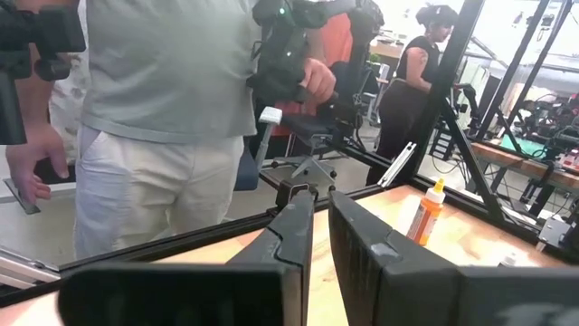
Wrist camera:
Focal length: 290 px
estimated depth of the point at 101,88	42.4 cm
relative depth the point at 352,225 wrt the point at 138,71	-34.0 cm
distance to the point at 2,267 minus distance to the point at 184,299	20.5 cm
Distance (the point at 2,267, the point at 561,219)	86.2 cm
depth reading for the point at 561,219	59.1 cm
